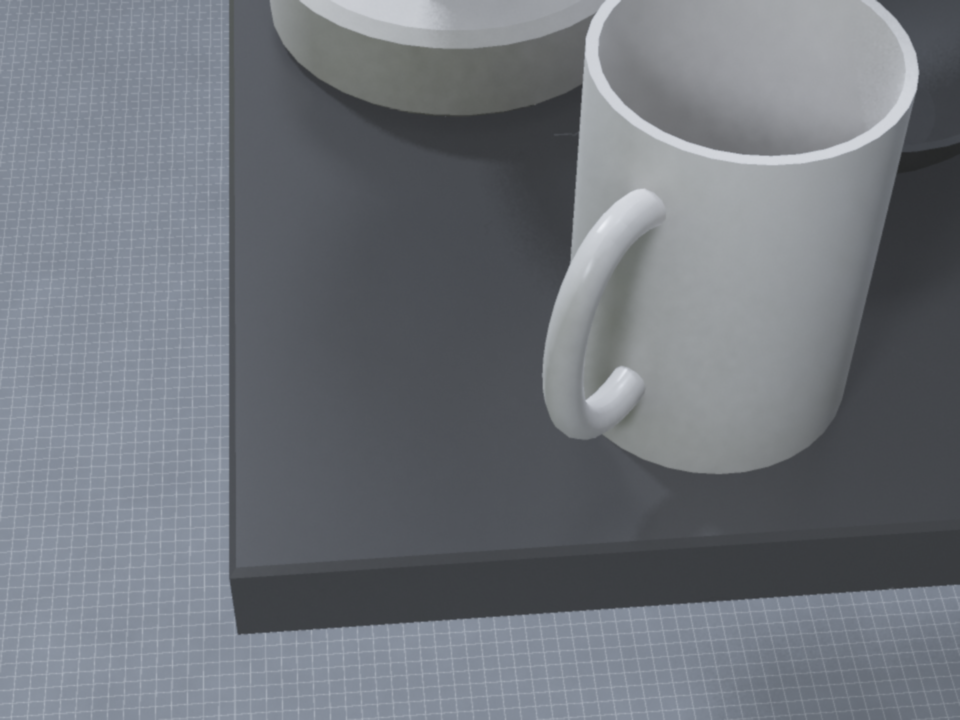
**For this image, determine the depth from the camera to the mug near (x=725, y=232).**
approximately 437 mm

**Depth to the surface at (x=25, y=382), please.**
approximately 1463 mm

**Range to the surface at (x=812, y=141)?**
approximately 503 mm

